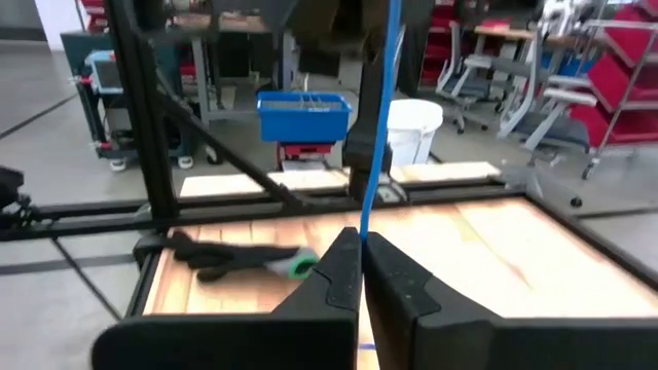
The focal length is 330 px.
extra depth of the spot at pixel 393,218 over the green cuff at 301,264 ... 0.6 ft
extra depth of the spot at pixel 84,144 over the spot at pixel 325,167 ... 1.1 ft
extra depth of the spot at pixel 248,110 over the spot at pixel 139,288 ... 7.2 ft
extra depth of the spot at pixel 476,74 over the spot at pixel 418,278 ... 11.2 ft
